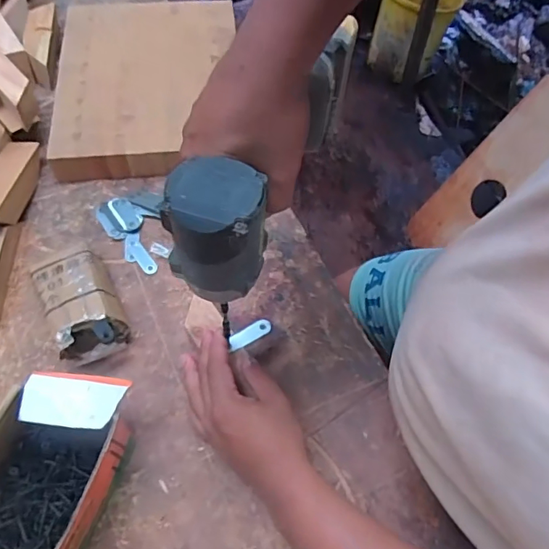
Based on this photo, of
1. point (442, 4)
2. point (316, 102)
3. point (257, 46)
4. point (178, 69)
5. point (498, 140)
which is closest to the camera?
point (257, 46)

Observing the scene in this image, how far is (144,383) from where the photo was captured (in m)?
0.494

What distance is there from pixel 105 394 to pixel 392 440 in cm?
27.0

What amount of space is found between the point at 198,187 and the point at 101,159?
0.377m

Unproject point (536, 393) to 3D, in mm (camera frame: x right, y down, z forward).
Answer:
(120, 54, 222)

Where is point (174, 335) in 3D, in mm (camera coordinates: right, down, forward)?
(-108, 67, 523)

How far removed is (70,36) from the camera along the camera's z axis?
2.403ft

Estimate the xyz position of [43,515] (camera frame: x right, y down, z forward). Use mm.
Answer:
(-192, 201, 397)

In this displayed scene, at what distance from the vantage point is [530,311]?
0.244 meters

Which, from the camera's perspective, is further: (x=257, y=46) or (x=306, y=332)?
(x=306, y=332)

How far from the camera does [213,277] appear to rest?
31.5cm

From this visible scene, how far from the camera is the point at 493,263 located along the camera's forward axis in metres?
0.282

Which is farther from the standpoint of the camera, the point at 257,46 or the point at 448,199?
the point at 448,199

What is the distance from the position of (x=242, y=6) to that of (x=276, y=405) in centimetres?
254.6

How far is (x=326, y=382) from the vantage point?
0.497m

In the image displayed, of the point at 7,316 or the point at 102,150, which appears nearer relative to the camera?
the point at 7,316

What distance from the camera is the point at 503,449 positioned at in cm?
23.6

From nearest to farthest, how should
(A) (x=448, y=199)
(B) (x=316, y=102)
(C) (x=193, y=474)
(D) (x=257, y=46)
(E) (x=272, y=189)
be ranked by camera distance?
(D) (x=257, y=46) < (E) (x=272, y=189) < (B) (x=316, y=102) < (C) (x=193, y=474) < (A) (x=448, y=199)

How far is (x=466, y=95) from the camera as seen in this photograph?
7.440 ft

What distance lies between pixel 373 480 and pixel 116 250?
382mm

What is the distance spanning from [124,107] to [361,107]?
1346mm

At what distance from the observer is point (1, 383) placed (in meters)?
0.488

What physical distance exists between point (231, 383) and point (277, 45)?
0.870ft
